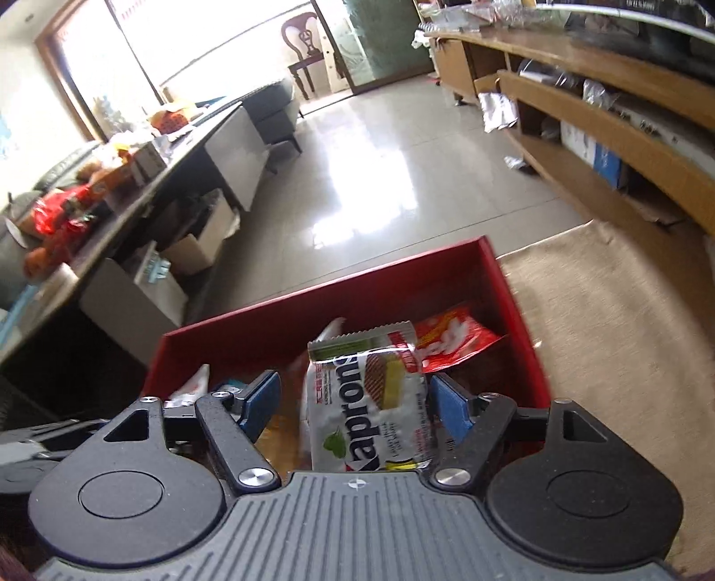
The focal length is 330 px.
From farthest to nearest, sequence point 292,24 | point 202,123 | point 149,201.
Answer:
point 292,24 > point 202,123 > point 149,201

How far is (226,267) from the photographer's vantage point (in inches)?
39.42

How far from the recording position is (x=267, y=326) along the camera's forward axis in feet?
0.810

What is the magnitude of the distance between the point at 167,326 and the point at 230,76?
3.349m

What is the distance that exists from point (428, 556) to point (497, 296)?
16.8cm

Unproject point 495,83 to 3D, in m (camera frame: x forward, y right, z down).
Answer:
(0.789, 0.422, -0.661)

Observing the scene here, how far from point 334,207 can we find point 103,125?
2.595 meters

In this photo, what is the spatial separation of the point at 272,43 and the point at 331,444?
12.236 ft

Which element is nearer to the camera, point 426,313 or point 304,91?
point 426,313

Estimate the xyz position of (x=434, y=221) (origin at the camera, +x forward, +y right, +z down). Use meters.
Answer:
(0.795, 0.192, -0.198)

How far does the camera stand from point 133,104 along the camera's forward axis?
215.0 cm

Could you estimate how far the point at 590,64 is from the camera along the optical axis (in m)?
0.286

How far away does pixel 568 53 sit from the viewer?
349mm

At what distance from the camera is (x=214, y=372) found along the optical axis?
0.937 ft

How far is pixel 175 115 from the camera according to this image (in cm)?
135.1

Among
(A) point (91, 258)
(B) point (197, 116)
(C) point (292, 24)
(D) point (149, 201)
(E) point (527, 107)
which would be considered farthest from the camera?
(C) point (292, 24)

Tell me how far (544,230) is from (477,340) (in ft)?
1.979

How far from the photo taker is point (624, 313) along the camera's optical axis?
0.186m

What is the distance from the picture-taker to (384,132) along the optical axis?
1.351 m

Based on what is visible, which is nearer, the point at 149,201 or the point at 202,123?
the point at 149,201

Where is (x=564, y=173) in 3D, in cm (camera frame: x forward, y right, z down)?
(55.2, 42.7, -26.3)

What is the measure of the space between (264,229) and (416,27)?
2148mm

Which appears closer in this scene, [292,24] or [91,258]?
[91,258]
